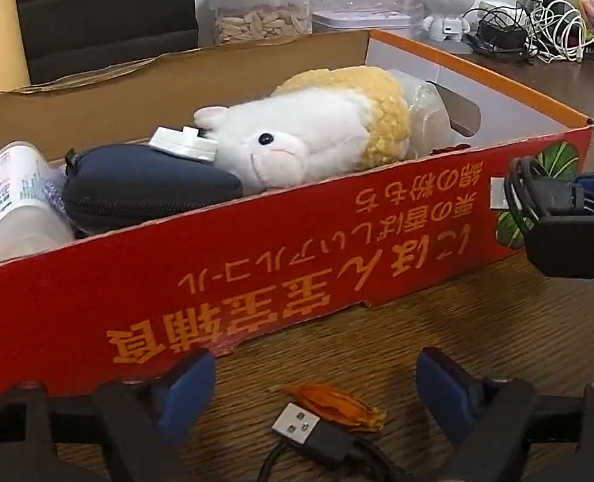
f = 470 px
Input: What is the depth value of the spot at (101,306), in cm?
Output: Approx. 14.1cm
Input: Less than 4.2cm from the camera: is that where the spot at (169,471) is?
Output: No
Input: Compute the depth of the spot at (418,131) in camera coordinates. [cm]
Output: Approx. 26.6cm
Input: distance the spot at (481,24) and the spot at (248,464)
[cm]
Output: Approx. 68.9cm
Input: Along the viewing direction, how far away is the spot at (152,249), in cm?
Output: Approx. 13.7cm
Input: how far between the spot at (169,471) and the spot at (101,306)
[cm]
Output: Approx. 8.7cm
